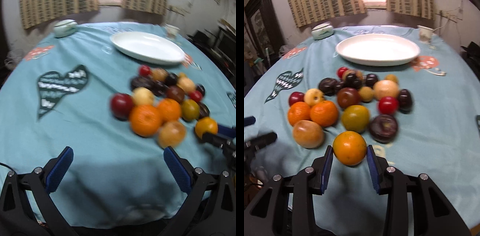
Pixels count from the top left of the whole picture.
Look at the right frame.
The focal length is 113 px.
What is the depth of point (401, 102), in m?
0.16
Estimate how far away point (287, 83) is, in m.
0.29
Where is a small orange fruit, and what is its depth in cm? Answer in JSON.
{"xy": [349, 147], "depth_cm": 10.9}
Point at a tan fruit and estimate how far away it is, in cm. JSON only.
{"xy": [308, 133], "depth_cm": 14.0}
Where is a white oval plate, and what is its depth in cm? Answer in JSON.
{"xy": [377, 63], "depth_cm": 22.5}
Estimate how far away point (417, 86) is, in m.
0.20
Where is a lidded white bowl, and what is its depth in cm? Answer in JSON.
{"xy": [322, 31], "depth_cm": 48.8}
